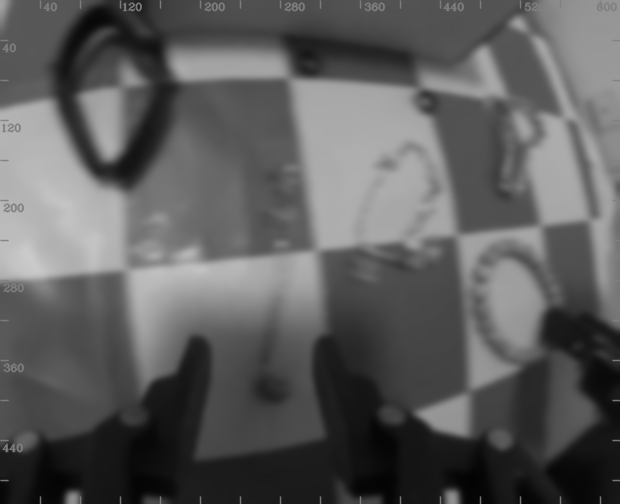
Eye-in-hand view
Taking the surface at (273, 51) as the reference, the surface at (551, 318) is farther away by 3.8 cm.
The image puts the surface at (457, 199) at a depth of 17.8 cm.
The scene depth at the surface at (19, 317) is 10.7 cm.
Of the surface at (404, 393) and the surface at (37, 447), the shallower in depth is the surface at (37, 447).
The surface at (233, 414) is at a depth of 13.1 cm.
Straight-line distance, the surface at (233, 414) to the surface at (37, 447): 8.7 cm.
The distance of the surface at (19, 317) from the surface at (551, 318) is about 27.9 cm.
